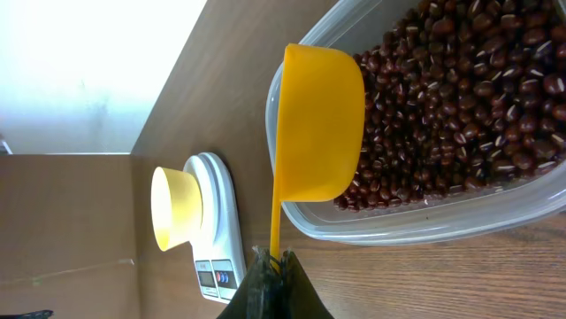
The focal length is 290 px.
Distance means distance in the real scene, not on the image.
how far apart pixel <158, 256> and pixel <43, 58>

I get 53.3 cm.

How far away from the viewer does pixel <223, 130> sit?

Roughly 43.9 cm from the viewpoint.

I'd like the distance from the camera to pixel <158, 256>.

Somewhere near 78.2 cm.

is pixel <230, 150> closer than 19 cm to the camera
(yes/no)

no

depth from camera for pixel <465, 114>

Maybe 13.0 cm.

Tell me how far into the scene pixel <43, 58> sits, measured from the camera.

Estimated at 56.3 cm.

